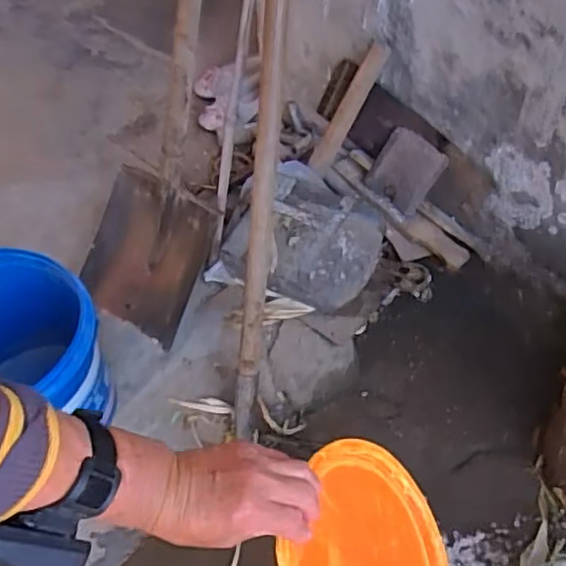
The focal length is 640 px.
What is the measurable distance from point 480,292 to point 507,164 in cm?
29.8

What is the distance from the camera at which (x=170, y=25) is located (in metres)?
1.76

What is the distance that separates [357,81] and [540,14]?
36.2 centimetres

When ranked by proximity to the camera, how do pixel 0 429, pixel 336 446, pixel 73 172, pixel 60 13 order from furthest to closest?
1. pixel 60 13
2. pixel 73 172
3. pixel 336 446
4. pixel 0 429

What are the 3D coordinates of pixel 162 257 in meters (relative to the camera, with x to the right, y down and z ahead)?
(-0.205, -0.047, 1.171)

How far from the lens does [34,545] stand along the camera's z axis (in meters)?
0.45

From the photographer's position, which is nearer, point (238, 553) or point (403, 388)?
point (238, 553)

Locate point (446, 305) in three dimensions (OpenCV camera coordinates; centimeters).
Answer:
(34.9, 4.7, 131.8)

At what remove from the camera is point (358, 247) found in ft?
4.00

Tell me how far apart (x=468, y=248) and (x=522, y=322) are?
0.19 metres

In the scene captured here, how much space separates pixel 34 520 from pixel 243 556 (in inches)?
25.19

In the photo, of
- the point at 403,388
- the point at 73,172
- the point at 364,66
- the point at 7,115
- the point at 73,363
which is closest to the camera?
the point at 73,363

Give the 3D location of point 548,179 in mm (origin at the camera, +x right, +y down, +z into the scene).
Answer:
(476, -185, 1077)

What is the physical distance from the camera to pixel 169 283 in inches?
46.62

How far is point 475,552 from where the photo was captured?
31.10 inches

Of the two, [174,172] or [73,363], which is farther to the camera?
[174,172]

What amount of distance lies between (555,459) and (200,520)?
2.507 feet

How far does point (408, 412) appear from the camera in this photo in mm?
1235

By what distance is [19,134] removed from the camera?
1.53 m

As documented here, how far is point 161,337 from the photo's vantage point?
3.913 feet

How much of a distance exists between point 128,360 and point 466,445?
2.035 ft

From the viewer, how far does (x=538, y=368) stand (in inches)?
48.19

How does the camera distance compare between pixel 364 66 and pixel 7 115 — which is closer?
pixel 364 66
